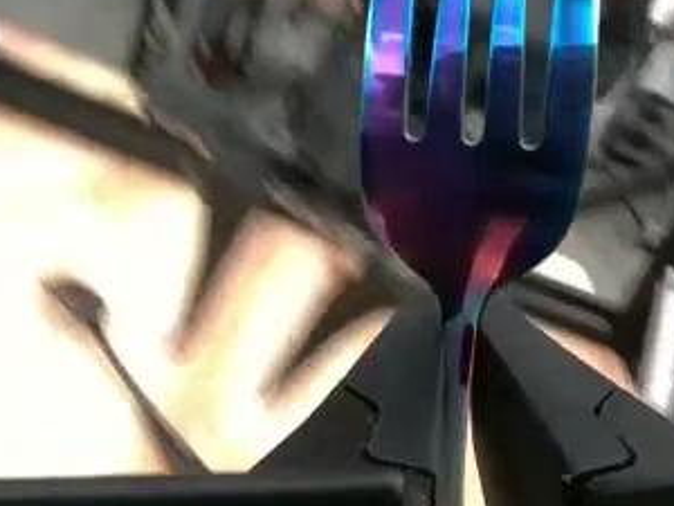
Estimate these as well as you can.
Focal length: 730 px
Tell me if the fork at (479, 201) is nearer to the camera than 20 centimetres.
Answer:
yes
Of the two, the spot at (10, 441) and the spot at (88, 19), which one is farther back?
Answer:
the spot at (88, 19)
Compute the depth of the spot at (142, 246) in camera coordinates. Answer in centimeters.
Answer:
58.6 centimetres
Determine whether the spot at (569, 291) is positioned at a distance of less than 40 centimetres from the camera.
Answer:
no
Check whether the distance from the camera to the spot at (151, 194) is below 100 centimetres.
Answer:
yes
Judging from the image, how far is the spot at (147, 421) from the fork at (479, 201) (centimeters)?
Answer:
38.6 centimetres
